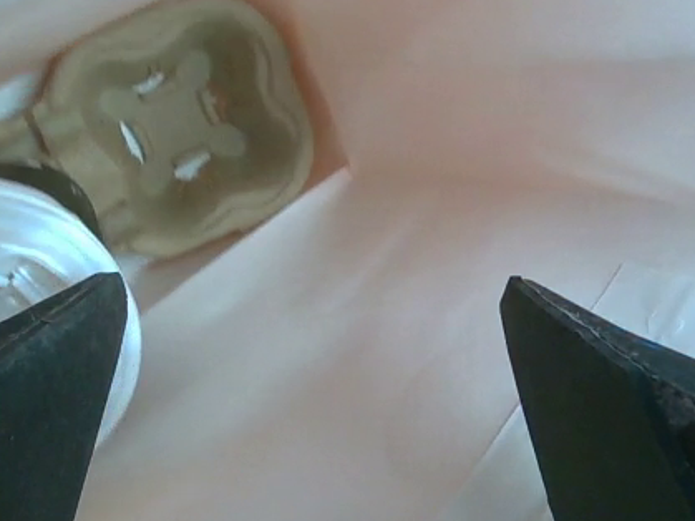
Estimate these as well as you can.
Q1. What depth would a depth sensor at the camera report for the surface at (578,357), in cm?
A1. 11.0

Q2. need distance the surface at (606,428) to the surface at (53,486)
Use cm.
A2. 9.1

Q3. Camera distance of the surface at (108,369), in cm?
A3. 13.8

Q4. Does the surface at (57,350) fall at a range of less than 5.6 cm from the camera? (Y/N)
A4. N

